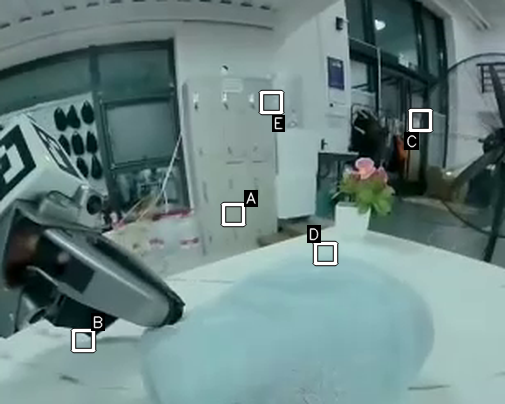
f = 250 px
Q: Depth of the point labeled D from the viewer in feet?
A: 1.3
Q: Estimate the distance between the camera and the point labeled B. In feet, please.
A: 0.6
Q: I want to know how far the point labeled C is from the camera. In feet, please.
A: 15.7
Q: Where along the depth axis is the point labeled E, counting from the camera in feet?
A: 9.2
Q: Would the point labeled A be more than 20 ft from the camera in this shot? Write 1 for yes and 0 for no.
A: 0
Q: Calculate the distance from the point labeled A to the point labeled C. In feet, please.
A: 15.1
